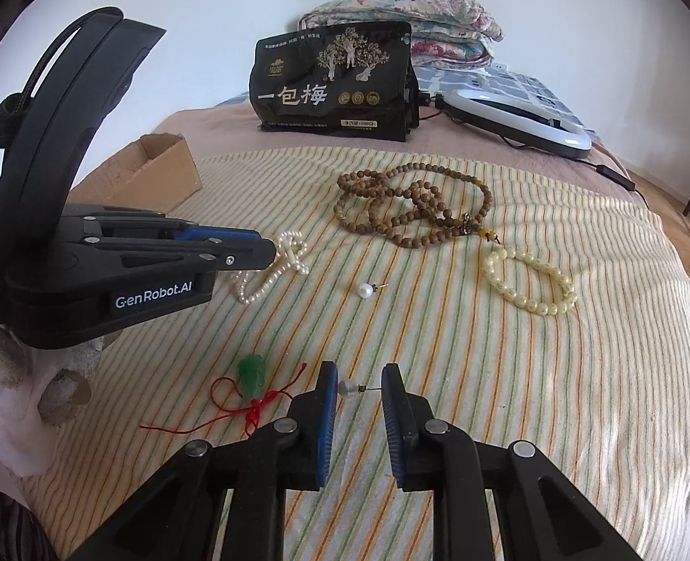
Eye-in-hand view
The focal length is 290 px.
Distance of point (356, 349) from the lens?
Roughly 14.9 centimetres from the viewpoint.
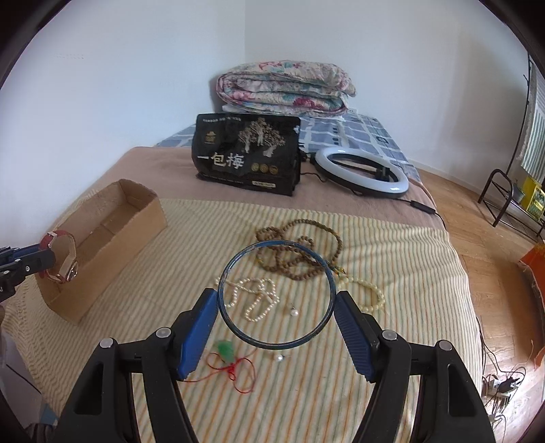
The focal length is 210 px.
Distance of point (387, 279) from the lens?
Roughly 26.3 centimetres from the viewpoint.
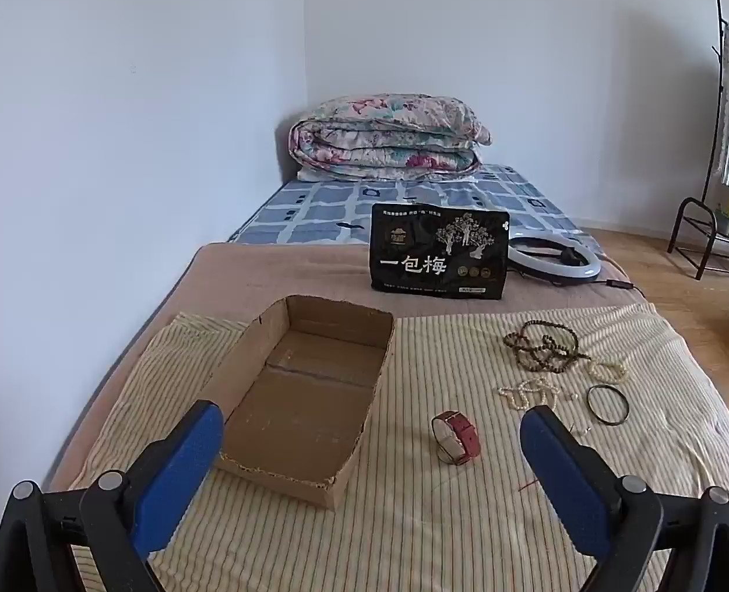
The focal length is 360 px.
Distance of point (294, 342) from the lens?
Roughly 50.0 centimetres from the viewpoint.
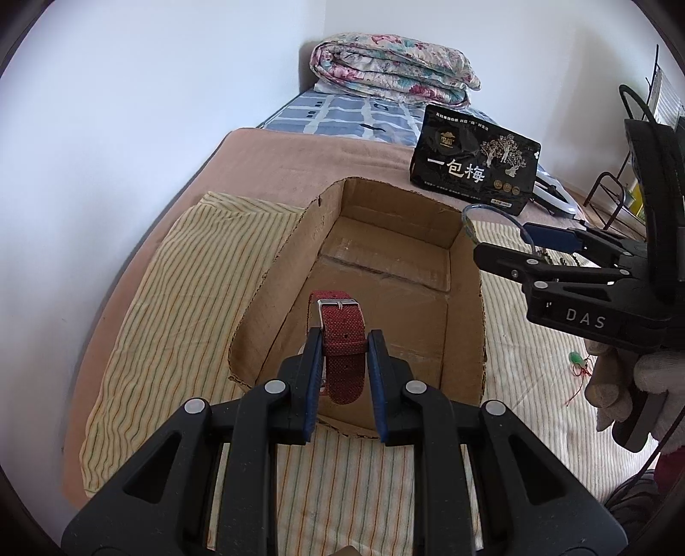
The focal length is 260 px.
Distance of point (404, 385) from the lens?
Roughly 7.9 centimetres from the viewpoint.
